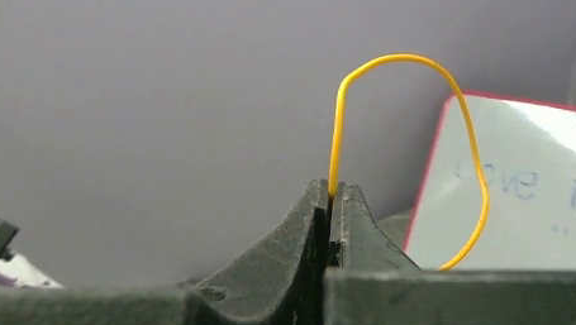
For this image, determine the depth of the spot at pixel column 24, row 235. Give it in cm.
78.5 cm.

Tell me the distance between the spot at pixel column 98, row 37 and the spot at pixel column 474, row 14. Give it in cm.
51.0 cm.

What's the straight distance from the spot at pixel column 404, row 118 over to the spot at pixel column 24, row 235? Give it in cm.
55.7 cm.

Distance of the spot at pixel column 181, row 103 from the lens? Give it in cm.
73.5 cm.

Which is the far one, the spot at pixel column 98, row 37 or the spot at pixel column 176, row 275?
The spot at pixel column 176, row 275.

